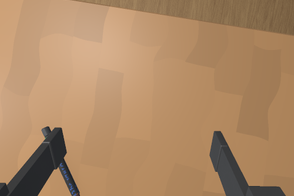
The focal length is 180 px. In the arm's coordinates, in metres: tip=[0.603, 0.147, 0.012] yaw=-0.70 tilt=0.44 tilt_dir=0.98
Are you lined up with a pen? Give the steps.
Pen: pixel (66, 174)
Where the gripper would land: (148, 122)
Gap right in the image ≈ -0.089 m
Gap up in the image ≈ -0.059 m
Image right, in the arm's axes = (cos(yaw), sin(yaw)) = (cos(-0.70), sin(-0.70)) = (0.765, -0.644)
Image up, in the arm's axes = (-sin(yaw), cos(yaw)) = (0.644, 0.765)
Move = gap right · image right + gap up · image up = -0.089 · (0.765, -0.644) + (-0.059) · (0.644, 0.765) = (-0.106, 0.012) m
New position = tip + move = (0.603, 0.147) + (-0.106, 0.012) = (0.497, 0.159) m
Distance to move = √((-0.106)² + 0.012²) = 0.107 m
Lined up (within 0.02 m)? 0.107 ≥ 0.02, so no
